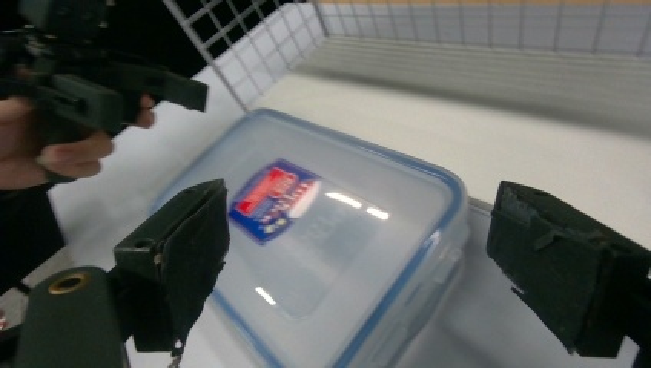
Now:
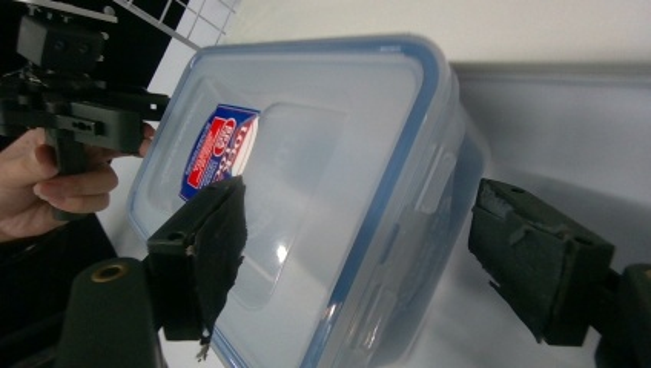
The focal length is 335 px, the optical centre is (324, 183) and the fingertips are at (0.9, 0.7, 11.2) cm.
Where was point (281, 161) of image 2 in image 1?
[329, 229]
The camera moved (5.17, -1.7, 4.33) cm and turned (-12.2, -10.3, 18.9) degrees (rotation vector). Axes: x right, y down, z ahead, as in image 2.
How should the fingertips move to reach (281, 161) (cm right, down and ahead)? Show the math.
Same point in image 1: (329, 229)
Lens distortion: small
Corrected for the turn = (329, 229) rotated by (12.2, 10.3, -18.9) degrees = (392, 144)
Shift in x = 392 − 281 = 111 px
Pixels from centre = 392 − 324 = 68 px
Depth = (focal length × move right − pixels from centre × move ahead) / shift = (335 × 5.17 − 68 × 4.33) / 111 = (1731.95 − 294.44) / 111 = 1437.51 / 111 = 13.0 cm
Right of the camera = (x − centre x) × depth / focal length = (281 − 324) × 13.0 / 335 = -1.7 cm
Down from the camera = (y − centre y) × depth / focal length = (161 − 183) × 13.0 / 335 = -0.9 cm
Offset = (right, down, depth) − fingertips = (-1.7, -0.9, 13.0) − (0.9, 0.7, 11.2) = (-2.6, -1.6, 1.8) cm
Would the fingertips close on that exact spot? no
